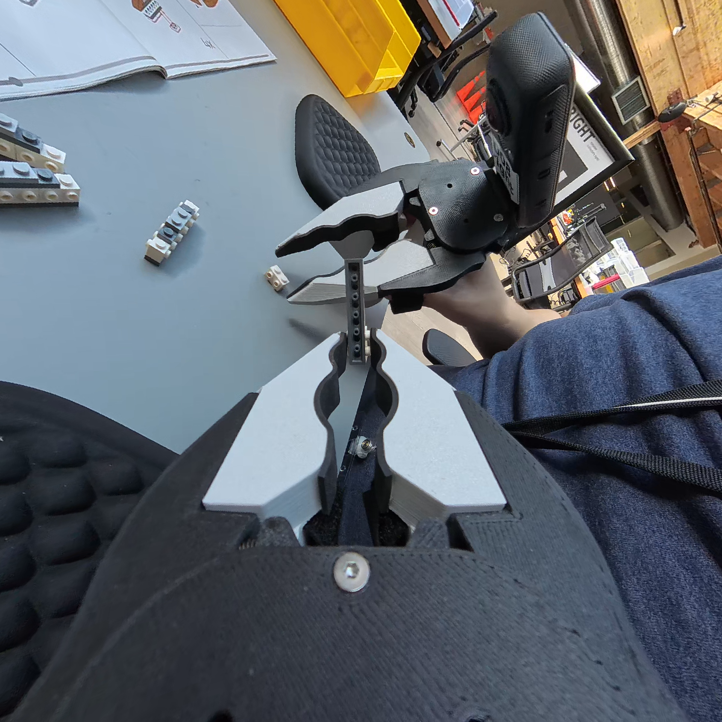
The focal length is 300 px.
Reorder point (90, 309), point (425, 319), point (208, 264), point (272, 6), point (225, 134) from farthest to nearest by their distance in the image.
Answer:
point (425, 319) > point (272, 6) > point (225, 134) > point (208, 264) > point (90, 309)

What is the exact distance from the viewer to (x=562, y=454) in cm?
19.6

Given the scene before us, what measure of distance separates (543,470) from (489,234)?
0.17 metres

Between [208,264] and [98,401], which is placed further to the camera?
[208,264]

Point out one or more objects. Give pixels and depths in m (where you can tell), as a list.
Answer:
- yellow bin (351, 39): 0.415 m
- white brick (367, 340)
- long dark grey plate (354, 301): 0.134 m

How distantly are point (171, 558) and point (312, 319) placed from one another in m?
0.21

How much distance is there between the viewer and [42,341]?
0.434 feet

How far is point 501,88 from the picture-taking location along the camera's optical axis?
0.459 ft

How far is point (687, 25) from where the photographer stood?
4.44 meters

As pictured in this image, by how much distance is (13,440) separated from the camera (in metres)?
0.10

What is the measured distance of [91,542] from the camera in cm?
10.8

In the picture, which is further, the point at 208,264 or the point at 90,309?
the point at 208,264

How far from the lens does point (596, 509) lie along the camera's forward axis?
16.8 centimetres

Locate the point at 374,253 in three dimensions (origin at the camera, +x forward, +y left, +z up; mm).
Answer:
(339, -15, 120)

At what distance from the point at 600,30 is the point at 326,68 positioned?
7.43m

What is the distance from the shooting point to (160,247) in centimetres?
16.9

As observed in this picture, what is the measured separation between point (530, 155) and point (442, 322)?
1.45 meters

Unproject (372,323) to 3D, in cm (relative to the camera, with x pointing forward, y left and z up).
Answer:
(30.4, -1.2, 3.8)
